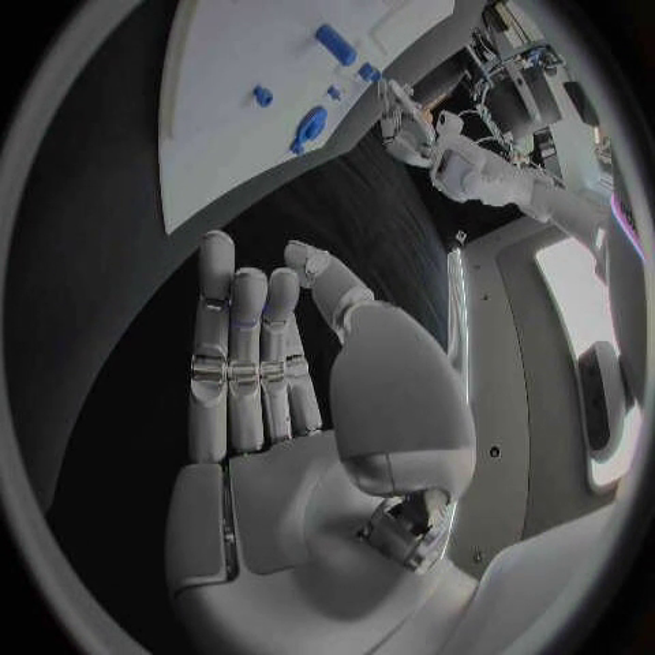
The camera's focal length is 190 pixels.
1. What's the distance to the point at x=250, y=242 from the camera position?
Approximately 0.65 m
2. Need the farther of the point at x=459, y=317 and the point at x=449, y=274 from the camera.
The point at x=449, y=274
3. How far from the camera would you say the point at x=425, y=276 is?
Approximately 1.64 m
